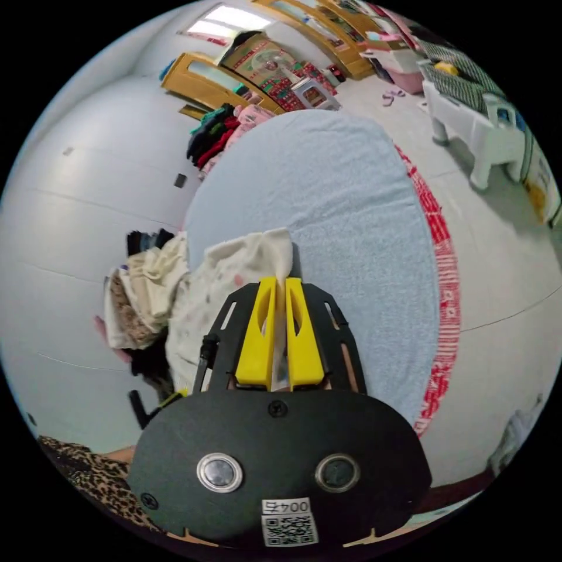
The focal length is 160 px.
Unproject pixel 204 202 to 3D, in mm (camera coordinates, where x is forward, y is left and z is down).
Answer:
(513, 279, -306)

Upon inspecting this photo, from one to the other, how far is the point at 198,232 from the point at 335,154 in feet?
1.547

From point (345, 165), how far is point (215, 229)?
1.062ft

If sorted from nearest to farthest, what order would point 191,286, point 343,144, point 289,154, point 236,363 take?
point 236,363, point 343,144, point 289,154, point 191,286

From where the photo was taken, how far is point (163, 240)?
65.5 cm

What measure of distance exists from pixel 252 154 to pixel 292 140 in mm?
152

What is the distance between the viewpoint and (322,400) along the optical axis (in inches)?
1.87

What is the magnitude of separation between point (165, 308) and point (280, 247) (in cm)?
54.0

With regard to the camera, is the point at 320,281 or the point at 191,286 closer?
the point at 320,281

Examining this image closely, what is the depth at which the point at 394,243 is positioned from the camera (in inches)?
4.22

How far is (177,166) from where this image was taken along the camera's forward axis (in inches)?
39.87

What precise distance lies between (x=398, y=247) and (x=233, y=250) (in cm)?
22.5

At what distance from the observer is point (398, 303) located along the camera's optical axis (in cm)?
10.1

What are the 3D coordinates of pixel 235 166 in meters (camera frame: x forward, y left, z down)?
(0.379, 0.130, -0.340)

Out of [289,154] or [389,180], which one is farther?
[289,154]

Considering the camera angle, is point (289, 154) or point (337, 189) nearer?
point (337, 189)

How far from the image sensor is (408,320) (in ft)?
0.308

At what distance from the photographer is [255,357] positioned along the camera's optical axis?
6.7 centimetres

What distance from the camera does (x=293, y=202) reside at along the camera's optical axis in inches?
7.53

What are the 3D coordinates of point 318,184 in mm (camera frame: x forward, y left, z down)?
(167, -43, -119)

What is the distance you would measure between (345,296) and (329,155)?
0.568ft

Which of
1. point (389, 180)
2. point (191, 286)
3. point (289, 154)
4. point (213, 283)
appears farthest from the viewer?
point (191, 286)

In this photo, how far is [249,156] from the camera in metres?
0.330
